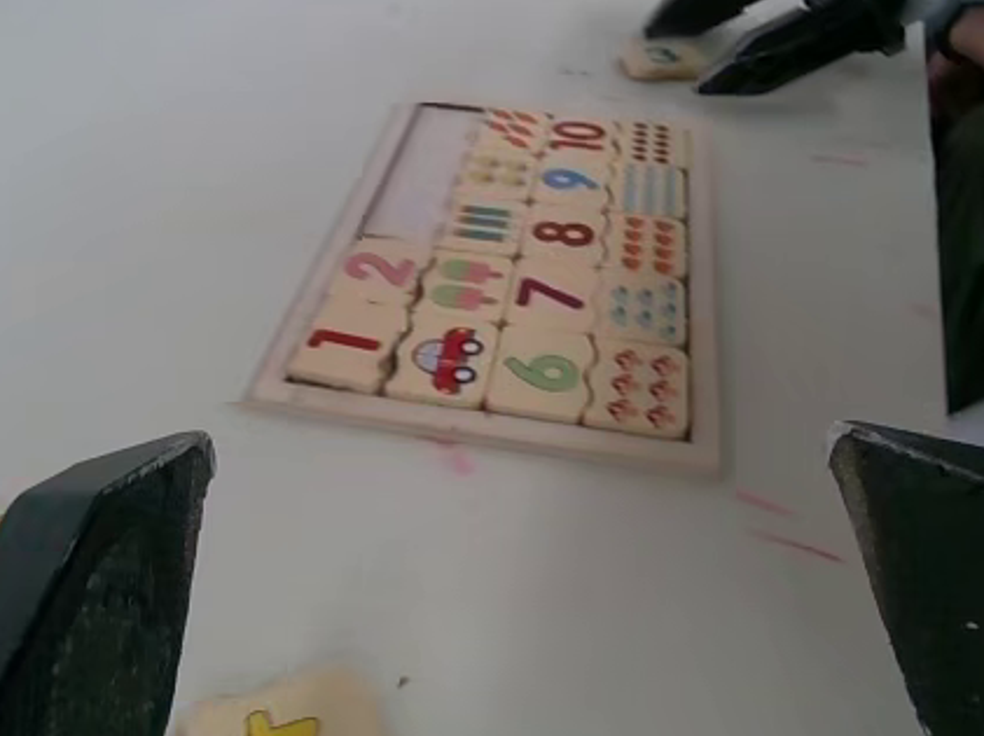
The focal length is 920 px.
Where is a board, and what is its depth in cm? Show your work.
Location: (513, 281)
Endpoints: (325, 247), (716, 301)
Size in pixels = √((716 − 325)² + (301 − 247)²) = 395 px
True size ≈ 12.8 cm
Depth = focal length × true size ÷ size in pixels = 920 × 12.8 ÷ 395 = 29.8 cm
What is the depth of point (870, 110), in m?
0.403
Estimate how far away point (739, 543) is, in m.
0.223
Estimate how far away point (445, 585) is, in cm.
21.1
